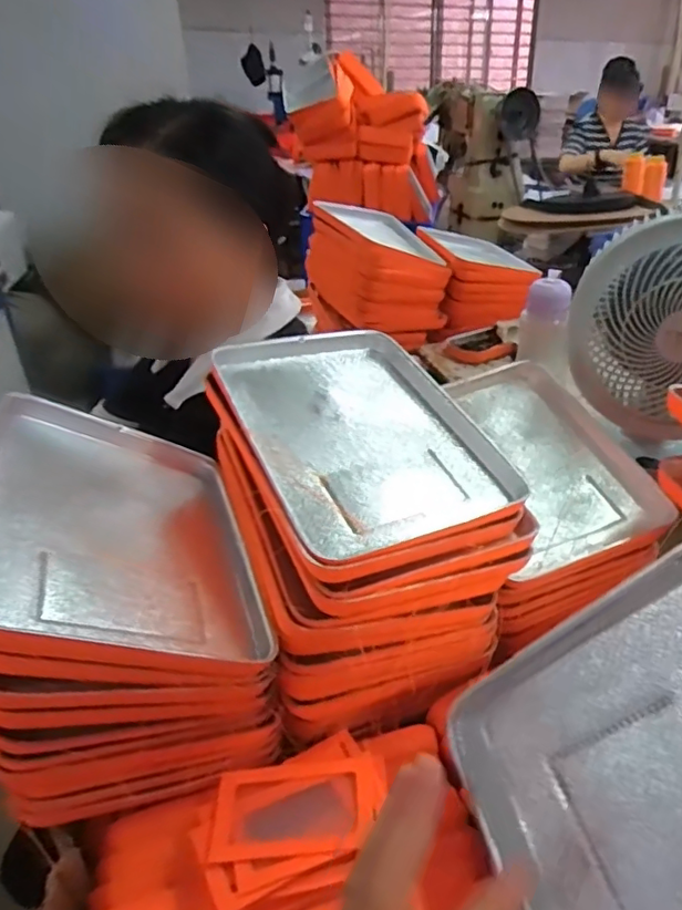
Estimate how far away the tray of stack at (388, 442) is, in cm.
52.2
